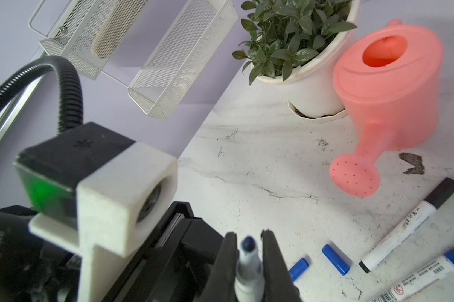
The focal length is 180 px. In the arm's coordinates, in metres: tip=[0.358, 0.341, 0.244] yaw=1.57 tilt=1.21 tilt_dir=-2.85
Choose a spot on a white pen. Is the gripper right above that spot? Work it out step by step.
White pen: at (248, 272)
Where the gripper would land: (246, 241)
Gap right in the image ≈ 0.011 m
Gap up in the image ≈ -0.013 m
Image right, in the arm's axes = (cos(yaw), sin(yaw)) = (cos(1.57), sin(1.57)) = (0.001, 1.000)
Image up, in the arm's axes = (-sin(yaw), cos(yaw)) = (-1.000, 0.001)
Move = gap right · image right + gap up · image up = 0.011 · (0.001, 1.000) + (-0.013) · (-1.000, 0.001) = (0.013, 0.011) m
Target = tip + move = (0.358, 0.341) + (0.013, 0.011) = (0.371, 0.352) m
Distance to move = √(0.013² + 0.011²) = 0.017 m
Lined up (within 0.02 m)? 0.017 < 0.02, so yes
